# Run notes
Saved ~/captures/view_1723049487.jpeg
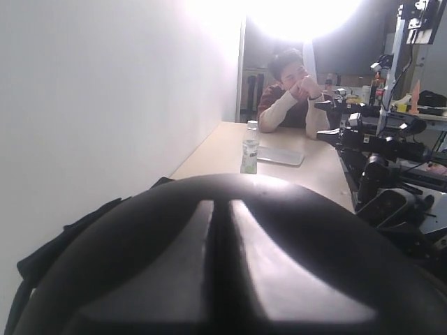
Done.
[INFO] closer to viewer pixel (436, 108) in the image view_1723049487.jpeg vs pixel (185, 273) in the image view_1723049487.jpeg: pixel (185, 273) in the image view_1723049487.jpeg
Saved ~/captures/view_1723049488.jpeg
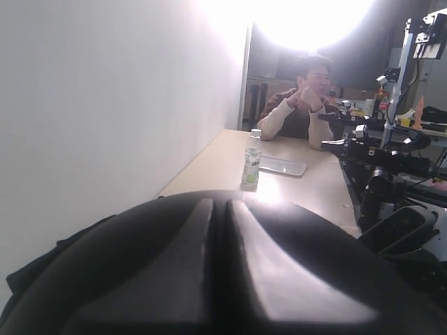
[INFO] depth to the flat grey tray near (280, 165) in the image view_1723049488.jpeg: 62.6 inches
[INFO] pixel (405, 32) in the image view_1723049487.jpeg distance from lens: 53.9 inches
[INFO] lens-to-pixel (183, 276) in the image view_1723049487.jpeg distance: 2.7 inches
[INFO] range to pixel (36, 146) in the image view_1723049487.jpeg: 23.4 inches
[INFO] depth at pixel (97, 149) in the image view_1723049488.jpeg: 29.7 inches
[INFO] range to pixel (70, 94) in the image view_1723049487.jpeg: 26.1 inches
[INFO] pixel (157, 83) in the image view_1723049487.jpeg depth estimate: 41.4 inches
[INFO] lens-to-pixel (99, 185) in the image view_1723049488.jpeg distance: 31.0 inches
